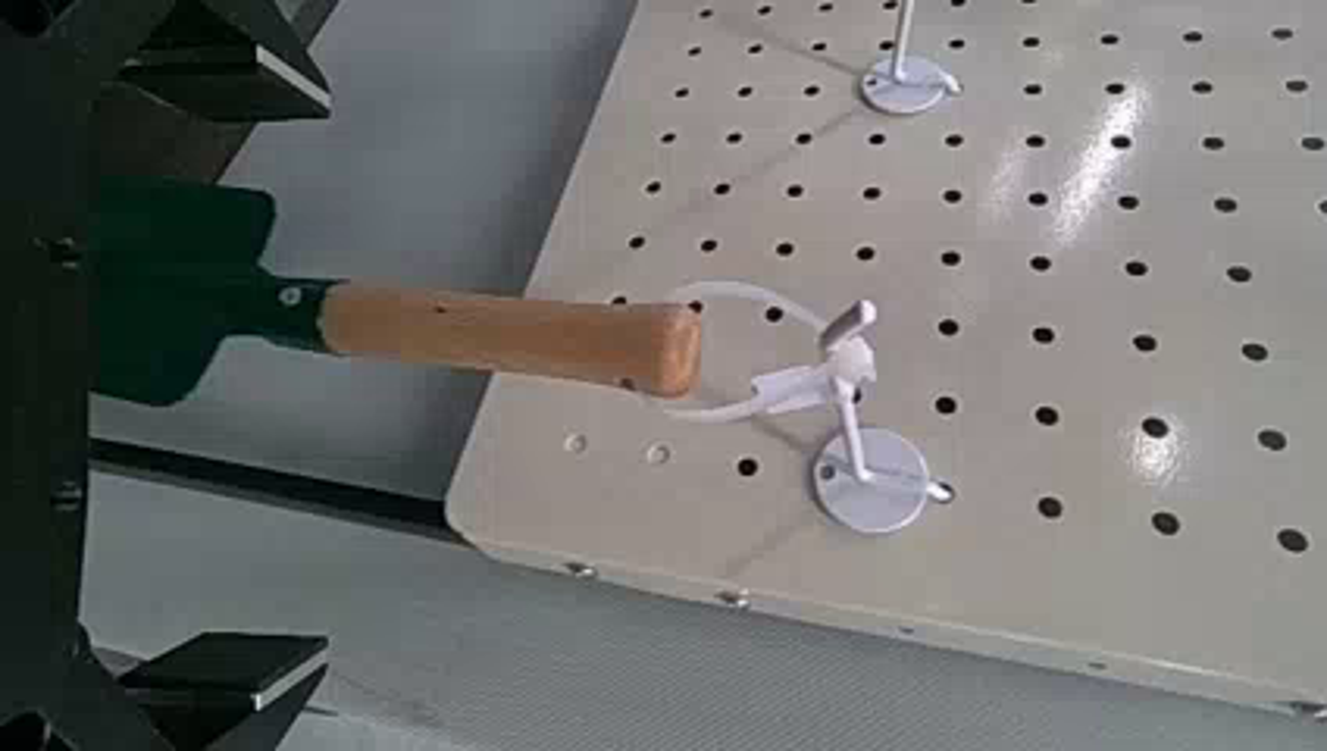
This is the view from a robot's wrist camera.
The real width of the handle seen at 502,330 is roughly 1.6 centimeters.
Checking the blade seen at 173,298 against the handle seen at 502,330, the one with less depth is the handle.
